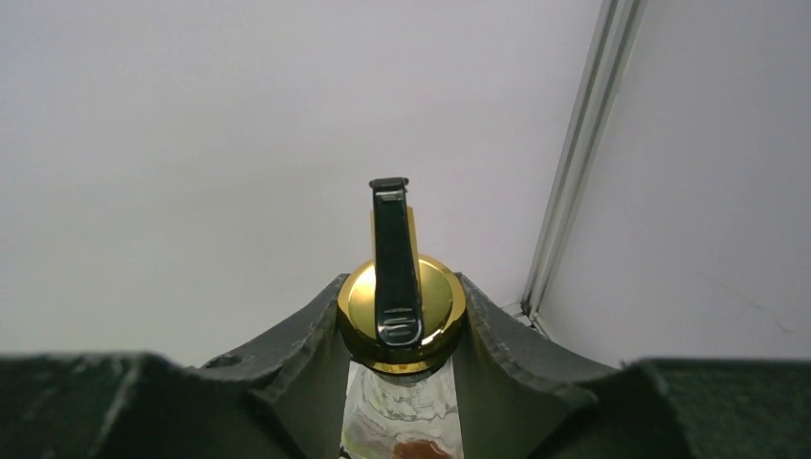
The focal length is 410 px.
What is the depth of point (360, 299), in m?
0.12
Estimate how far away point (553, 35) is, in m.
0.44
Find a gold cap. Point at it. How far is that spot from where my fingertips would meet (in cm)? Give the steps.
Where the fingertips would meet: at (402, 282), depth ~ 14.9 cm
Gold cap: at (401, 295), depth ~ 10.6 cm
Forward = object depth - fingertip depth = 10.6 - 14.9 = -4.3 cm
Right of the fingertips ~ 0.0 cm
Down from the fingertips ~ -0.2 cm
Straight-line distance = sqrt(forward**2 + right**2 + down**2) = sqrt((-4.3)**2 + 0.0**2 + (-0.2)**2) = 4.3 cm
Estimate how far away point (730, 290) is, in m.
0.41
